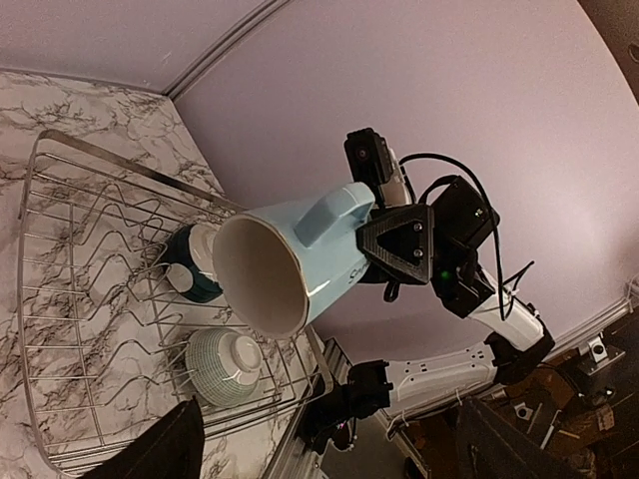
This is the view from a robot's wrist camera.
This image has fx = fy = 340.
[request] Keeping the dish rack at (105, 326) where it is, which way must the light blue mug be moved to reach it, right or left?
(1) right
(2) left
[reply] (2) left
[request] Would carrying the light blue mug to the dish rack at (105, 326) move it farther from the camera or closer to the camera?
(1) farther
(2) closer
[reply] (1) farther
